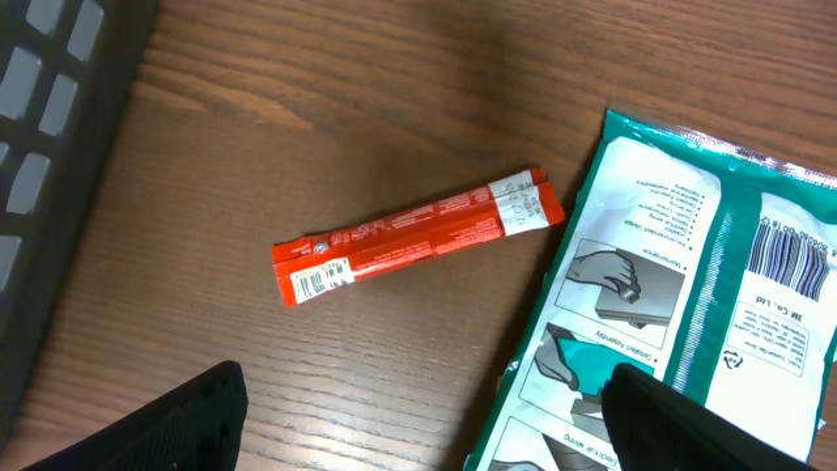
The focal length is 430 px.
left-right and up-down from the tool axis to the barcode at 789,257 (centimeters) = 17.8 right, then 2.6 down
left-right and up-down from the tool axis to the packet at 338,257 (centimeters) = 4.3 left, then 3.7 down
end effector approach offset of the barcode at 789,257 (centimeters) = 10.7
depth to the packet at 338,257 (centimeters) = 22.5
